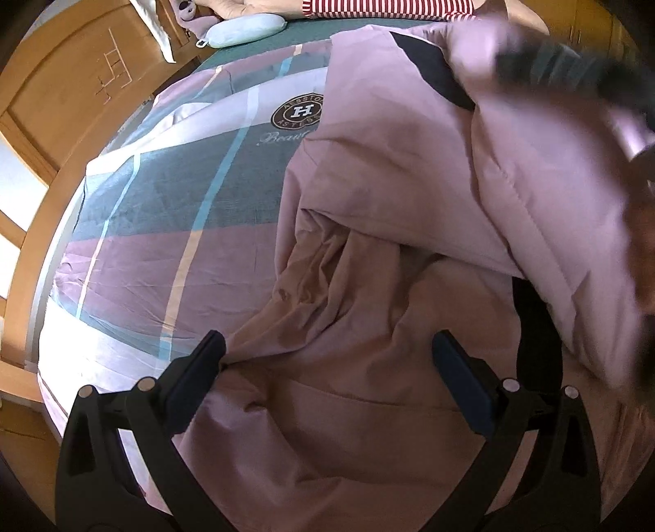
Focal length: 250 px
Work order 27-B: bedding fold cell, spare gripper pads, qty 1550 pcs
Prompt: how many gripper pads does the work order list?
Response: 1550 pcs

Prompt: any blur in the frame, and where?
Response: Yes, motion blur on the right side

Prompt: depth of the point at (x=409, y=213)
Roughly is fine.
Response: Its depth is about 5 in.

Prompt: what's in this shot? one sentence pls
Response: A wrist-camera view of a dark gripper over crumpled dusty pink fabric with black patches, on a bed with a plaid sheet and a wooden headboard or frame at the left.

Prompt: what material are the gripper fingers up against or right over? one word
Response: Fabric

